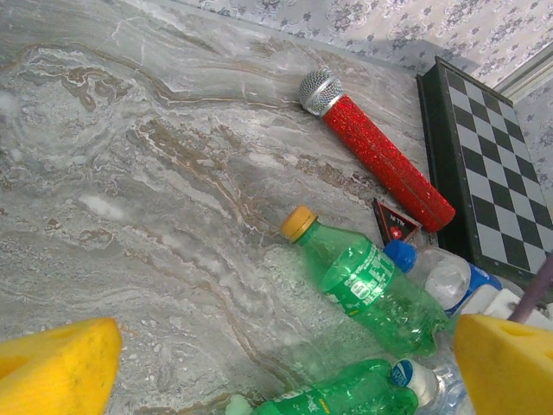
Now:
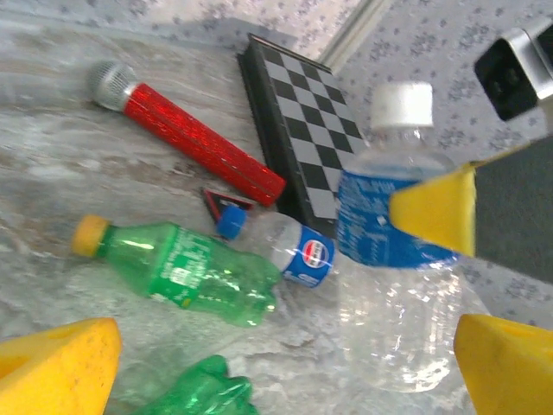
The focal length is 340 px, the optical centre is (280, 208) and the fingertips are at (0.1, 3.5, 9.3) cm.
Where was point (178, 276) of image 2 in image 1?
[357, 288]
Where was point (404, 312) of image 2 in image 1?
out of view
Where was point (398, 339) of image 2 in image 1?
out of view
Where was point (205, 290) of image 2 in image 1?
[374, 309]
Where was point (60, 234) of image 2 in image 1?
[263, 213]
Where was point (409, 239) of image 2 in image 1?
out of view
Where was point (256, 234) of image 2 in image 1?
[427, 269]
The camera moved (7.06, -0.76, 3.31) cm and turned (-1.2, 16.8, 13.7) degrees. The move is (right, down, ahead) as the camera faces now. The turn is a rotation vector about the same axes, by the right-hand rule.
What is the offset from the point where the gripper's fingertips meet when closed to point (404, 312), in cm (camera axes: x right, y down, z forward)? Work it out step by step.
Same point in image 1: out of view, so can't triangulate
Estimated depth ≈ 17.4 cm
Right of the camera = (x − centre x) × depth ÷ focal length = (404 − 280) × 17.4 ÷ 340 = 6.3 cm
Down from the camera = (y − centre y) × depth ÷ focal length = (312 − 208) × 17.4 ÷ 340 = 5.3 cm
From the fingertips = (right, down, depth) − fingertips = (6.3, 5.3, 17.4) − (0.1, 3.5, 9.3) = (6.2, 1.8, 8.1) cm
Would the fingertips close on that exact spot? no
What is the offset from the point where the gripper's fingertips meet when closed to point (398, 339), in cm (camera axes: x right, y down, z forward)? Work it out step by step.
Same point in image 1: out of view, so can't triangulate
Estimated depth ≈ 17.7 cm
Right of the camera = (x − centre x) × depth ÷ focal length = (398 − 280) × 17.7 ÷ 340 = 6.1 cm
Down from the camera = (y − centre y) × depth ÷ focal length = (339 − 208) × 17.7 ÷ 340 = 6.8 cm
From the fingertips = (right, down, depth) − fingertips = (6.1, 6.8, 17.7) − (0.1, 3.5, 9.3) = (6.0, 3.3, 8.4) cm
Would the fingertips close on that exact spot? no
